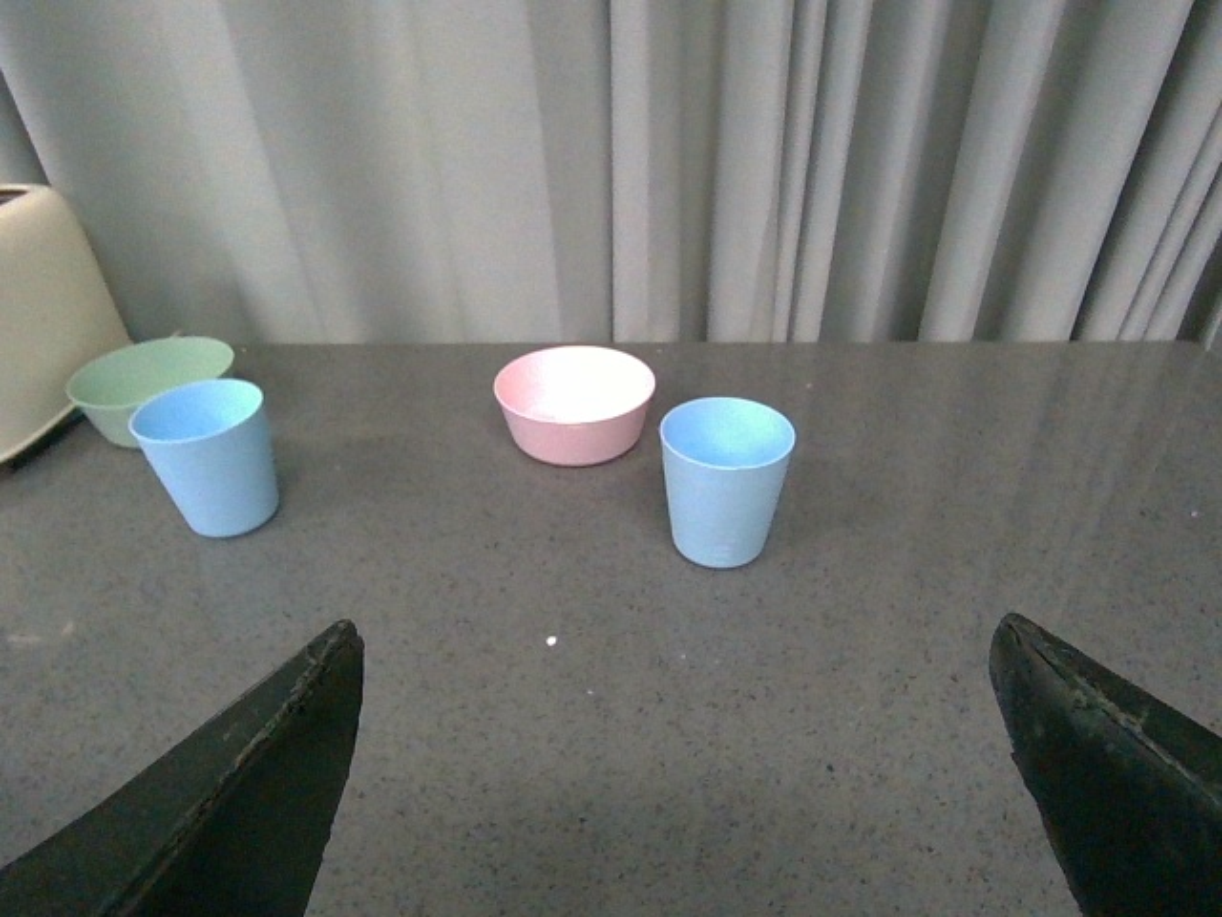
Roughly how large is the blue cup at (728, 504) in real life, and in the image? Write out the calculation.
True size ≈ 10.3 cm
Endpoints: (728, 398), (728, 566)
Size in the image = 566 − 398 = 168 px
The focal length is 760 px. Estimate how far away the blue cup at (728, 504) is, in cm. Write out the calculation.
Depth = focal length × true size / size in the image = 760 × 10.3 / 168 = 46.6 cm
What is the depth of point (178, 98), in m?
0.633
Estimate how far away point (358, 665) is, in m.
0.098
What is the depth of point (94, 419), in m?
0.581
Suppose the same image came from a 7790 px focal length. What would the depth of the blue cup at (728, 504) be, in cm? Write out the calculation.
Depth = focal length × true size / size in the image = 7790 × 10.3 / 168 = 477.6 cm
